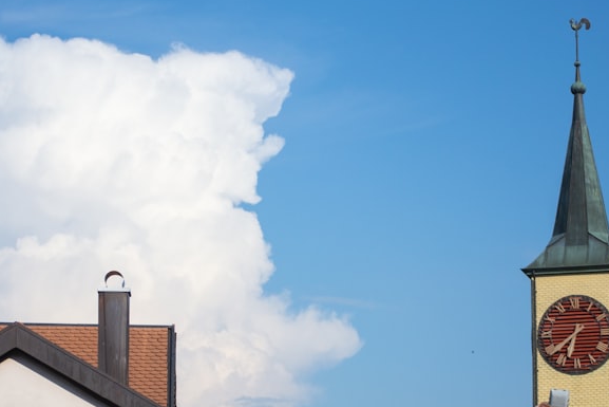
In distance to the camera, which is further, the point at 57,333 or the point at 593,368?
the point at 593,368

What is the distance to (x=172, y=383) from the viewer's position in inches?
1230

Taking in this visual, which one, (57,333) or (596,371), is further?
(596,371)

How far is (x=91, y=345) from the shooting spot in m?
31.4

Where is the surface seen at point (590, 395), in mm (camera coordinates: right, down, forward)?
(7172, 4817, 43121)

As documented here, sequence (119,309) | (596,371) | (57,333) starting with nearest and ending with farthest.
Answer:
(119,309)
(57,333)
(596,371)

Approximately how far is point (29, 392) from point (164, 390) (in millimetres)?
9761

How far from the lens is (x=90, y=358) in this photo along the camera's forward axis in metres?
30.9

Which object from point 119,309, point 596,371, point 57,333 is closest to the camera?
point 119,309

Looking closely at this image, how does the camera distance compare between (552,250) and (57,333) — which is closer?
(57,333)

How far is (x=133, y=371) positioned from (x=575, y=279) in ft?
56.4

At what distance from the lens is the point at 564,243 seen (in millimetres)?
45519

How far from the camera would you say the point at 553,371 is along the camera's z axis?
4325cm

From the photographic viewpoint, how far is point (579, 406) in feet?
142

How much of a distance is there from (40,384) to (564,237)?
27513 mm

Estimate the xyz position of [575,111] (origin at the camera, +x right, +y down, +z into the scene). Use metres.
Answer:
(7.84, -2.65, 49.87)

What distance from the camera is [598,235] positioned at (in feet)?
151

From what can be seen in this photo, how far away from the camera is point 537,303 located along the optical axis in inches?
1741

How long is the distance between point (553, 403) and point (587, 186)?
12987 mm

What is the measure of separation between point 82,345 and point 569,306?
16.8 m

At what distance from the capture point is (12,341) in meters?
20.1

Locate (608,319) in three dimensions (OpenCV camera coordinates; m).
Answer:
(7.75, 2.96, 43.89)

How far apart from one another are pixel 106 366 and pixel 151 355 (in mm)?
7367
